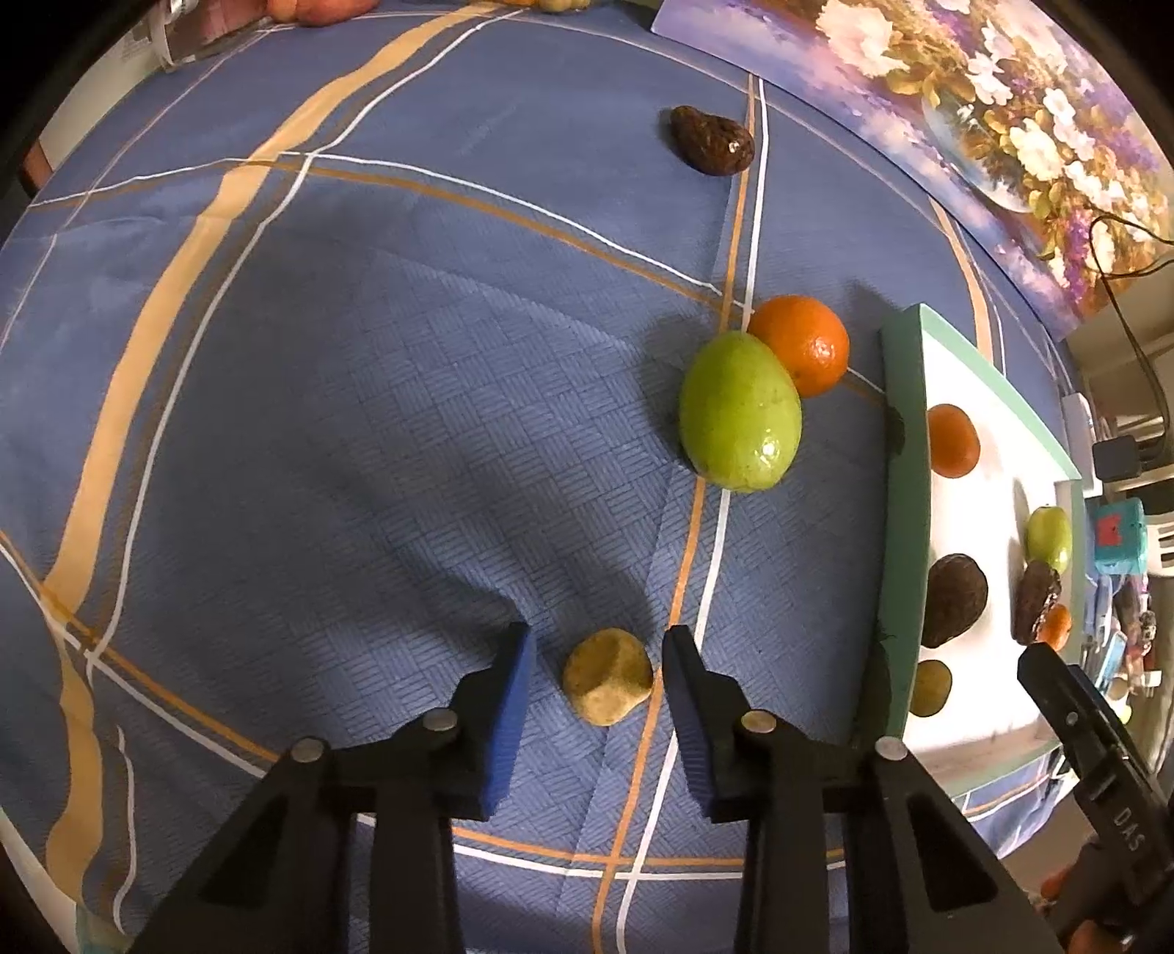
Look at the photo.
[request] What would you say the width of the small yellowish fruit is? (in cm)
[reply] 2.5 centimeters
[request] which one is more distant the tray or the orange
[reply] the tray
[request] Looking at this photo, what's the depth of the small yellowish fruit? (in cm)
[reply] 10.7 centimeters
